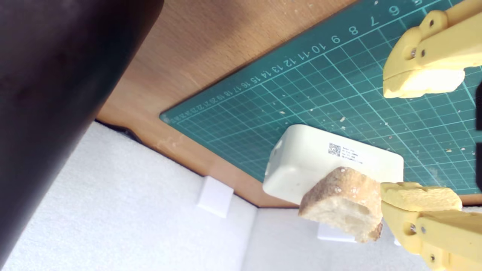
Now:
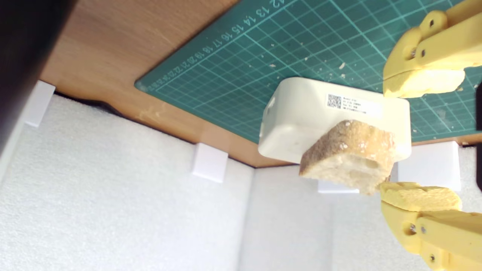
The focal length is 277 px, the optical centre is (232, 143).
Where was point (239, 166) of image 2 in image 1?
[243, 204]
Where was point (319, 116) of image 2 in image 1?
[320, 161]
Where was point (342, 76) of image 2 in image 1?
[343, 128]
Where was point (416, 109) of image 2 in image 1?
[410, 165]
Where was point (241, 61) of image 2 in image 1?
[256, 106]
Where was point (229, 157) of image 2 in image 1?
[234, 193]
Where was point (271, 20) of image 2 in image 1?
[283, 75]
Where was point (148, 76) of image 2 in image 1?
[172, 110]
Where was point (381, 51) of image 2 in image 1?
[377, 110]
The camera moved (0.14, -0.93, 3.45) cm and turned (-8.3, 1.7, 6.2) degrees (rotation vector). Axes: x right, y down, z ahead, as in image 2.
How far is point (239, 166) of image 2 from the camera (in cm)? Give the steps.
Match in image 1: (243, 204)
Lens distortion: small
With the camera's turn undone = (243, 204) rotated by (8.3, -1.7, -6.2) degrees = (239, 162)
Parallax in y = 162 - 166 = -4 px, too small to triangulate
Depth ~ 67.1 cm
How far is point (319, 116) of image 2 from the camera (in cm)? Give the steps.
Match in image 1: (320, 161)
Lens distortion: small
With the camera's turn undone = (320, 161) rotated by (8.3, -1.7, -6.2) degrees = (311, 112)
Parallax in x = 311 - 319 = -8 px, too small to triangulate
Depth ~ 28.6 cm
